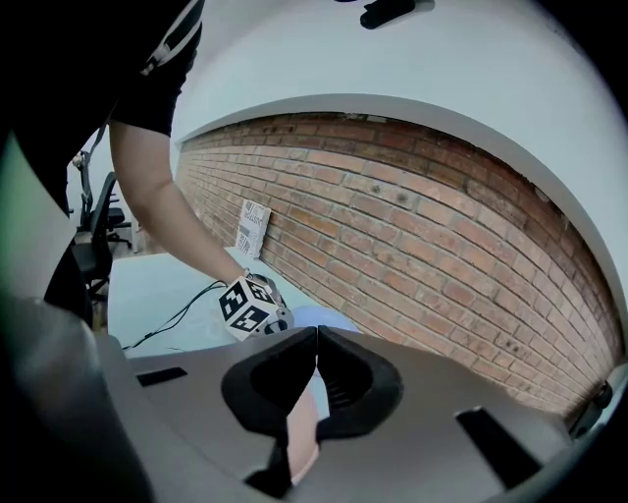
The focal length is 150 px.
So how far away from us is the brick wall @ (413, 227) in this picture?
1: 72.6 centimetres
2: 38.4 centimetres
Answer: 2
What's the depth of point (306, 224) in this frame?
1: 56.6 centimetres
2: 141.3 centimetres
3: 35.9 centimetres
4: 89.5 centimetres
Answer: 1
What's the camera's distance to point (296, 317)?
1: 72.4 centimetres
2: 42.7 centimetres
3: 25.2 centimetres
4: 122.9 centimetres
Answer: 2
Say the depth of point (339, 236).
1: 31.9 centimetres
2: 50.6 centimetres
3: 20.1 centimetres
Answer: 2
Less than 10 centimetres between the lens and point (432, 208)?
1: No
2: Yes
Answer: 1
